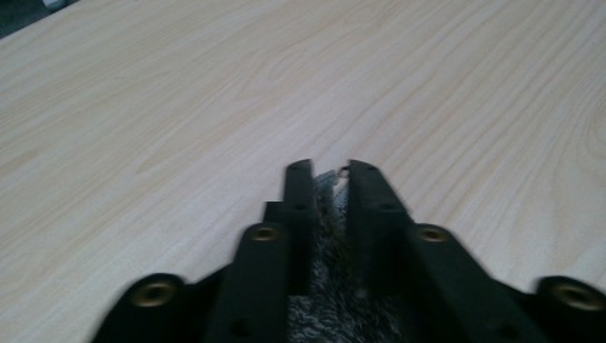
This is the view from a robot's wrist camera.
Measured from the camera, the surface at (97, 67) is 218mm away.
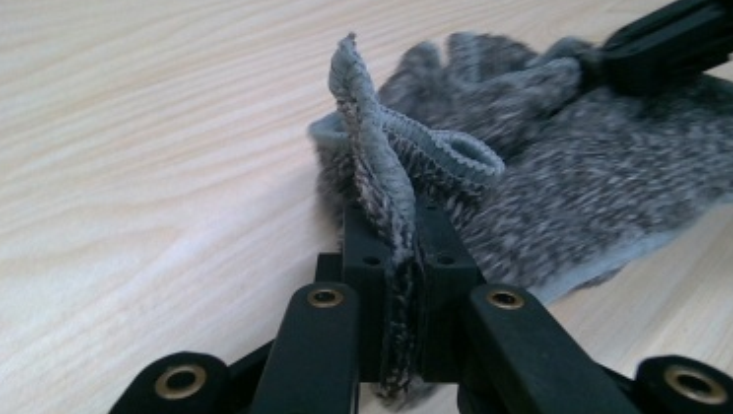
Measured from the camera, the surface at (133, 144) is 178mm away.
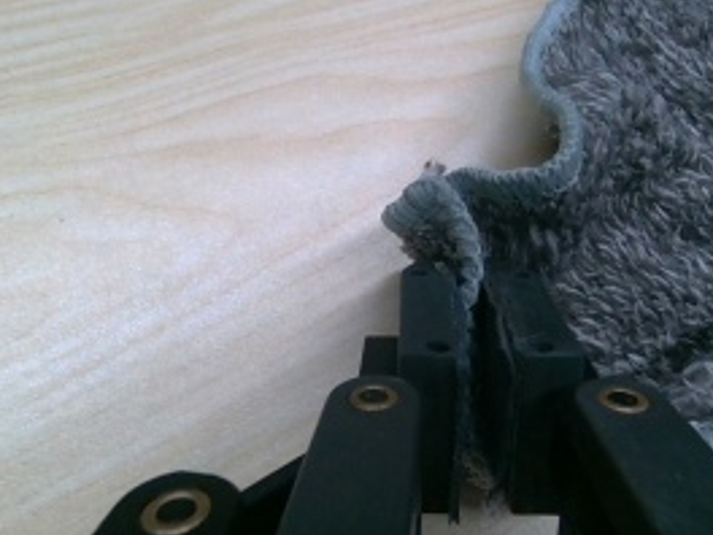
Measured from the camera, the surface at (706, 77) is 148mm away.
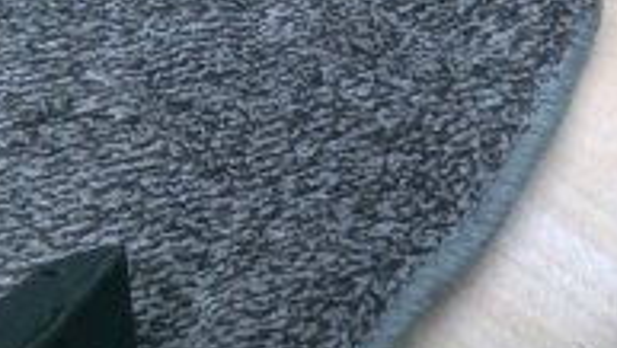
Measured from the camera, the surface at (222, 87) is 107mm away.
